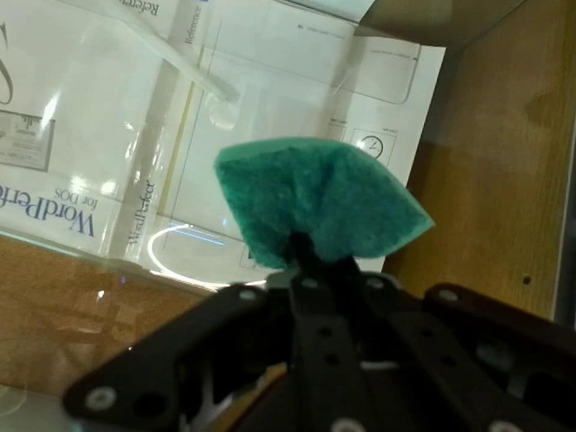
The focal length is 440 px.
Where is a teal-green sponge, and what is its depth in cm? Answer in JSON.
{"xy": [327, 189], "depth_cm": 15.3}
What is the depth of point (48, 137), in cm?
34.9
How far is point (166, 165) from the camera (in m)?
0.353
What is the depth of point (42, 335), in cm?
36.1
